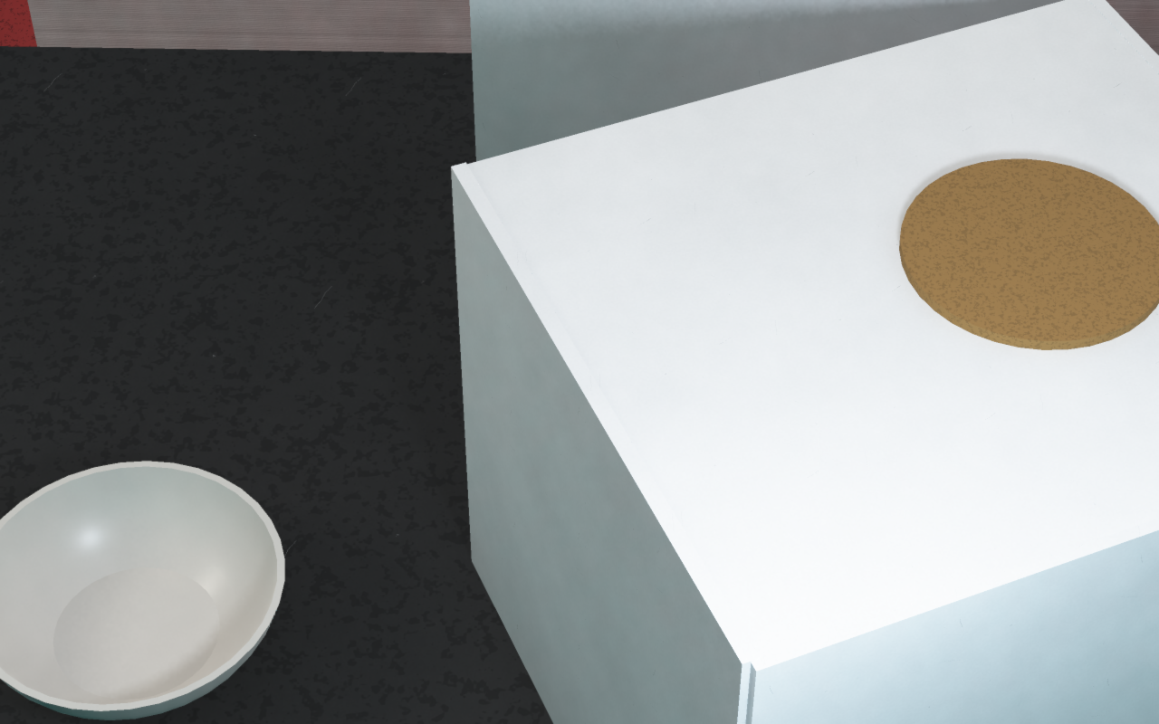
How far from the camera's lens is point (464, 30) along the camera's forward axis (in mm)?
1543

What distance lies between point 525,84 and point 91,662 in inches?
12.04

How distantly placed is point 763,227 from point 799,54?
0.180 m

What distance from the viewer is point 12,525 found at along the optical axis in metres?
0.926

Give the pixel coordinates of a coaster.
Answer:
(1032, 254)

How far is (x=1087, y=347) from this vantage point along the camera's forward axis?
2.434ft

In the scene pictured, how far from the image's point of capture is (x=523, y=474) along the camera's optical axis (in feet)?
2.725

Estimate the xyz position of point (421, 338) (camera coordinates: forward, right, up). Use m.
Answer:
(1.047, -0.071, 0.010)

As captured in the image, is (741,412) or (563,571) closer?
(741,412)

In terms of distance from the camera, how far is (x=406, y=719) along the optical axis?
0.901m

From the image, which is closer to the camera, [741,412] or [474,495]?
[741,412]

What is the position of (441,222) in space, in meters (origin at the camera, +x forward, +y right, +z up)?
(1.101, -0.066, 0.067)

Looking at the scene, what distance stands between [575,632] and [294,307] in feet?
0.967

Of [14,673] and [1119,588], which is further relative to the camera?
[14,673]

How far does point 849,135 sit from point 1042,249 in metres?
0.086

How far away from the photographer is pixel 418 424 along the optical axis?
1.010m

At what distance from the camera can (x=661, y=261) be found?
30.30 inches

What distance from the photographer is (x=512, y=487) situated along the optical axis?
2.794ft
